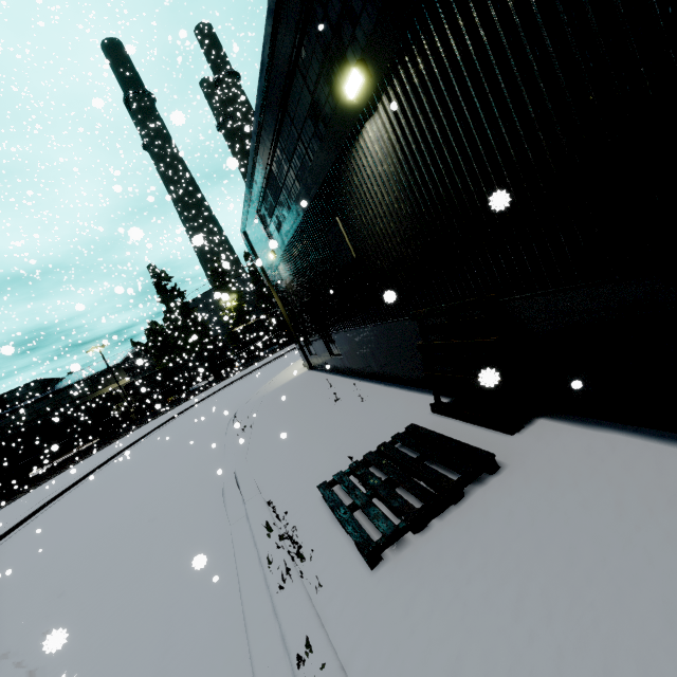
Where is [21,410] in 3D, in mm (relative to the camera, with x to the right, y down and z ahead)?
(-7890, 1804, 8430)

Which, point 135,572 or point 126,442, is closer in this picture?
point 135,572

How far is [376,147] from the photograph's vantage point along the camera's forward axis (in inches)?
215

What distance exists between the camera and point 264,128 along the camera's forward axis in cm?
898

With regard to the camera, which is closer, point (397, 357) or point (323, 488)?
point (323, 488)

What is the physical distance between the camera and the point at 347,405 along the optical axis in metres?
9.26

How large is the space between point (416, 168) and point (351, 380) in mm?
7870

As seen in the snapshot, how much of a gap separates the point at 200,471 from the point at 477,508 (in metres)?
9.35

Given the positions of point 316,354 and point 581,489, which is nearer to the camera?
point 581,489

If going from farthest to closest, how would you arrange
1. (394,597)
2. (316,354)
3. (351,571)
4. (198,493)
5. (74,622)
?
(316,354) > (198,493) > (74,622) > (351,571) > (394,597)

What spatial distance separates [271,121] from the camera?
8.42m

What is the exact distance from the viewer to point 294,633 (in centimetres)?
323

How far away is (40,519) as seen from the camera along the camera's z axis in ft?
47.2

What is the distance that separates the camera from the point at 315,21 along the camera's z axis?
5.57 m

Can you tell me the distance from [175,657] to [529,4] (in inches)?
300

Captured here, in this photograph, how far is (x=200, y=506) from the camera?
802cm

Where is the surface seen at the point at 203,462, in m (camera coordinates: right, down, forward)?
(-4.53, 4.17, 11.37)

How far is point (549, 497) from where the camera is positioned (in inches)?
134

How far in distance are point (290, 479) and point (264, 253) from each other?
1129cm

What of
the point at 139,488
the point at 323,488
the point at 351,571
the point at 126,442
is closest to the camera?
the point at 351,571

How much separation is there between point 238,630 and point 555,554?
358 cm

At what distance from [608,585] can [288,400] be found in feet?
37.7

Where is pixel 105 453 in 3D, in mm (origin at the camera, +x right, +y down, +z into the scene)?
(-16602, 8169, 24094)
